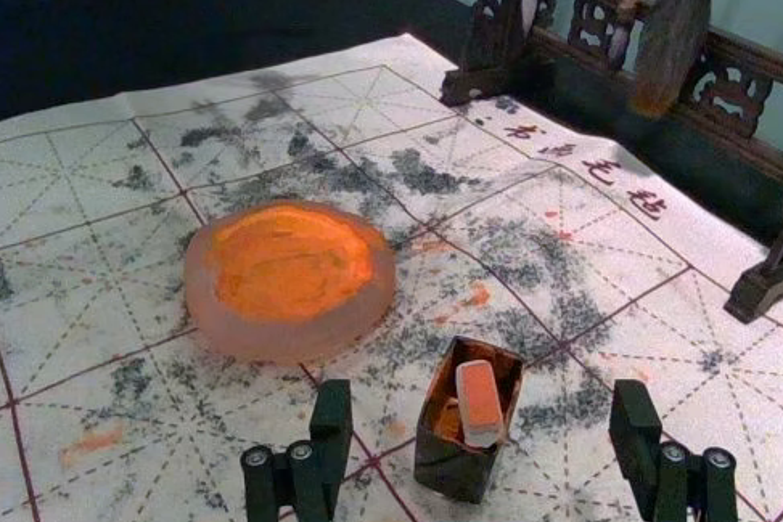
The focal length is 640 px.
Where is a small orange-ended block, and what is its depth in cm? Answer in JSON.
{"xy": [476, 379], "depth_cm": 18.9}
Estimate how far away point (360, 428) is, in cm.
23.7
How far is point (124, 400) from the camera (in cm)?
23.9
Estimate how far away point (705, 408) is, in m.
0.255
